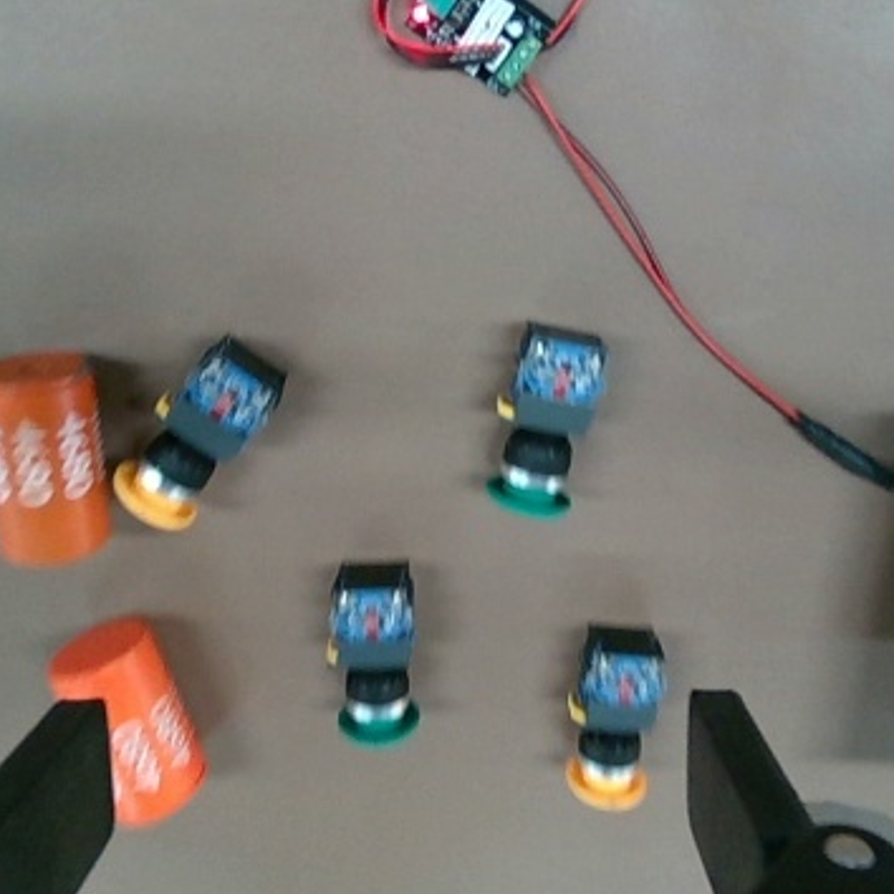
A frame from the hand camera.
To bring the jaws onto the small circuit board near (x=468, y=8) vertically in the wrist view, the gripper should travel 172 mm up.
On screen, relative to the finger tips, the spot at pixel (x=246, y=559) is higher.
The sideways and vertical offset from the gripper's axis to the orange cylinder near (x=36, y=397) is 161 mm left and 22 mm up.
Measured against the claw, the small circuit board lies right.
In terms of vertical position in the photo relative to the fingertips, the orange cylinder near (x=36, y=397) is further up.
